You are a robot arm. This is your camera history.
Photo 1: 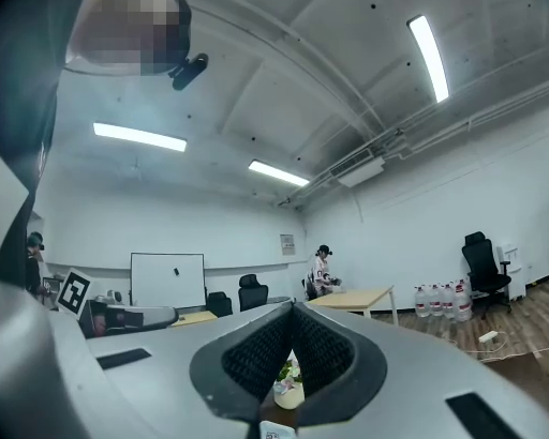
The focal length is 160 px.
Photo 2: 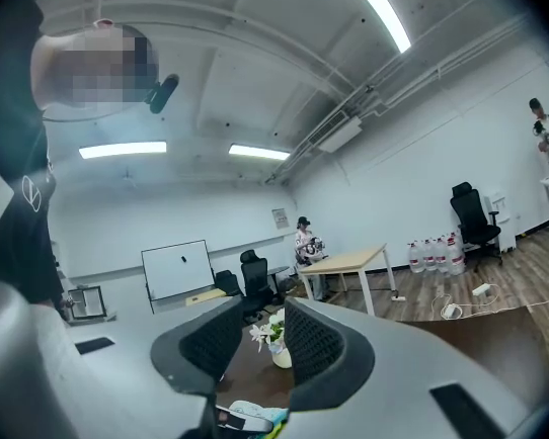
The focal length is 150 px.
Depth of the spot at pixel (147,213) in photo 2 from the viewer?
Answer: 8.4 ft
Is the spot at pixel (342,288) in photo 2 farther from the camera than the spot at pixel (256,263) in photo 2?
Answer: Yep
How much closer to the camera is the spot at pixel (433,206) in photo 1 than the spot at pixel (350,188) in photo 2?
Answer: 4.1 ft
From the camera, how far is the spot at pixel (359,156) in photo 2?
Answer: 9.9 ft
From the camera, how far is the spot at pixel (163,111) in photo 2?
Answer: 5.7 ft
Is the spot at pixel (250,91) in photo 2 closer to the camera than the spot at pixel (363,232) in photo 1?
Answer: Yep
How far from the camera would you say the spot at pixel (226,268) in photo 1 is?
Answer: 10.6 ft
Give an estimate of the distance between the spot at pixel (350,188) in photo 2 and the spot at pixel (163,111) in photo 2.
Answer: 12.7 ft
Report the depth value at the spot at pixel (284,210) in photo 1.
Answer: 15.2 ft
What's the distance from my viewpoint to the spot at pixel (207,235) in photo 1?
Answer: 10.6 ft
